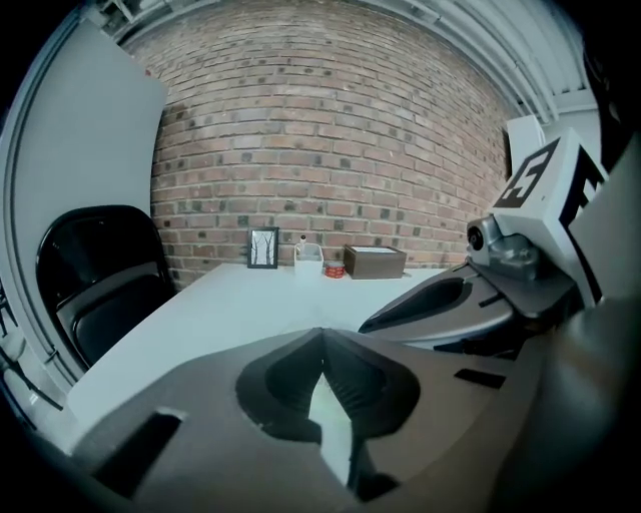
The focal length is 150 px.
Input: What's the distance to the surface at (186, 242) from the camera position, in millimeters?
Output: Somewhere near 501 millimeters.
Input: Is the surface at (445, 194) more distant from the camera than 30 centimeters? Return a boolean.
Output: true
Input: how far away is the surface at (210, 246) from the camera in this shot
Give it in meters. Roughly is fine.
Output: Looks like 0.52 meters.
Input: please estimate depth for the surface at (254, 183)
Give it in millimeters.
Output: It's about 489 millimeters away.
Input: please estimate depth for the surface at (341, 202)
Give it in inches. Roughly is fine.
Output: 22 inches, roughly.
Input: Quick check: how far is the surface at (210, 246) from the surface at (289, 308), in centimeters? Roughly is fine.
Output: Estimated: 45 centimeters.
